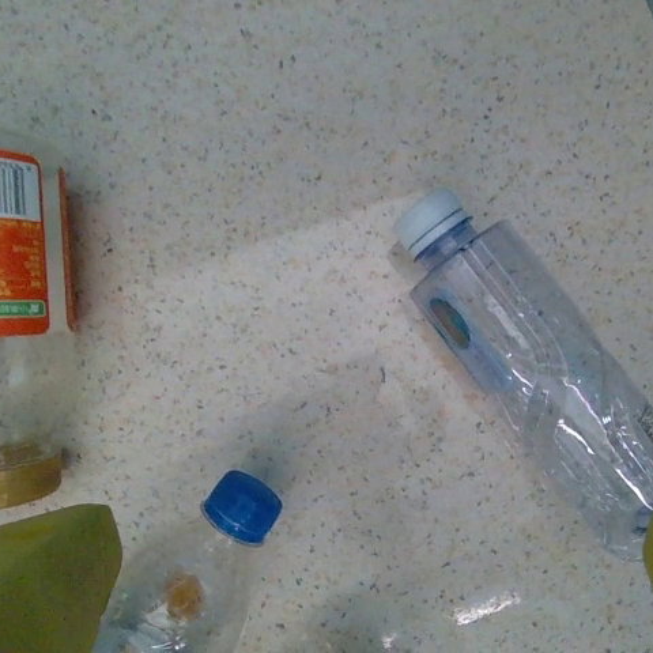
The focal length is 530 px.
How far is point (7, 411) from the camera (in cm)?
22.1
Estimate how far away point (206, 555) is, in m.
0.258
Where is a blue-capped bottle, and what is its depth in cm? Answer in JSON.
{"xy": [181, 597], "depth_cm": 25.6}
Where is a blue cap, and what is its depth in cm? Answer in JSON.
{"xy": [241, 506], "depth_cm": 21.8}
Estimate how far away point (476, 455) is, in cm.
26.6
